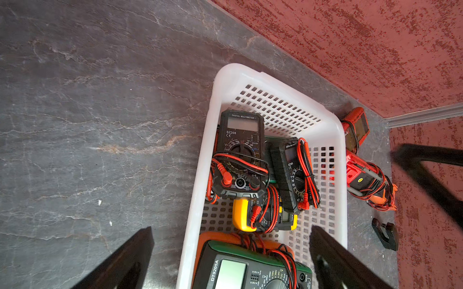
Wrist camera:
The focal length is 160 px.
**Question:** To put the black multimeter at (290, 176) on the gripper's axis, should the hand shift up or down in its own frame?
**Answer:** down

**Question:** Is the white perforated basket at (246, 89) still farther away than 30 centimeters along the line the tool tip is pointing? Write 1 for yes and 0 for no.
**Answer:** 0

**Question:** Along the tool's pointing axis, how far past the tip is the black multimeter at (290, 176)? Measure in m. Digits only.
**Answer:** 0.155

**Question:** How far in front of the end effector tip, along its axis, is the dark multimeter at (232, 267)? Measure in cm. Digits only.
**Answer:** 4.7

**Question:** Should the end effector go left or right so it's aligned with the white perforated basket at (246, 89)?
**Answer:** right

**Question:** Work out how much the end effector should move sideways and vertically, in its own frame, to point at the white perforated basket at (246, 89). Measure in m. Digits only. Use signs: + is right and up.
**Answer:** [0.024, 0.047]

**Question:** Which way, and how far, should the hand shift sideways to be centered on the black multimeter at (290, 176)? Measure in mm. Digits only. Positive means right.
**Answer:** 100

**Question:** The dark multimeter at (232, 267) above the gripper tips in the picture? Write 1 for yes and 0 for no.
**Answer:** 0

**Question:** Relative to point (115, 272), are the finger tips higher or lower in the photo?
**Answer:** higher

